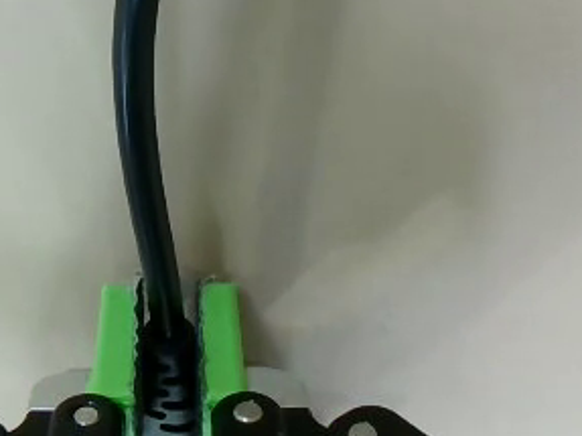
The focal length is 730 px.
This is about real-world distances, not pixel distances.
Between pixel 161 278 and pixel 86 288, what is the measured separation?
0.038 m

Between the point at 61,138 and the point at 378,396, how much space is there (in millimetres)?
98

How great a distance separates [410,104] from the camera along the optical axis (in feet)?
0.468

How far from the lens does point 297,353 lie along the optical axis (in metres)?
0.172

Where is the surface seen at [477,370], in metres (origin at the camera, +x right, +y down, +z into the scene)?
(0.046, 0.037, 0.175)

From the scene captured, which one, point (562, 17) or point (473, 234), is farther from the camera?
point (473, 234)

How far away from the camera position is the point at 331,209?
15.4cm

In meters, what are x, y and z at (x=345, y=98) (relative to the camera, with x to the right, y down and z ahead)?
(0.011, -0.023, 0.142)

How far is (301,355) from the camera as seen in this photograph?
172 mm

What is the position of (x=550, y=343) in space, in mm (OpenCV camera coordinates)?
(64, 31, 172)

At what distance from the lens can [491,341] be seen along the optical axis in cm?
17.1

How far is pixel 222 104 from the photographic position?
0.142 m

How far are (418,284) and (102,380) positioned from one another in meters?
0.076

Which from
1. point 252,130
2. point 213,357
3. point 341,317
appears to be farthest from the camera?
point 341,317

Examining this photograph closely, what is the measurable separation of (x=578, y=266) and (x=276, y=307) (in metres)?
0.070

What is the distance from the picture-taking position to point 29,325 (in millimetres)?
168

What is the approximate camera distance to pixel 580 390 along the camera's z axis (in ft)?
0.592

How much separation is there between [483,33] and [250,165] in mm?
53

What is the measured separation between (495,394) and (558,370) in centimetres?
1.7

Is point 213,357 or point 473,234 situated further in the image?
point 473,234

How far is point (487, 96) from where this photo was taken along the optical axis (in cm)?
14.2

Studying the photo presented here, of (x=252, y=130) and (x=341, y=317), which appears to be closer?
(x=252, y=130)

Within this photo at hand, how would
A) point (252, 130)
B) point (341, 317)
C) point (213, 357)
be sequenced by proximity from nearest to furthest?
point (213, 357) → point (252, 130) → point (341, 317)
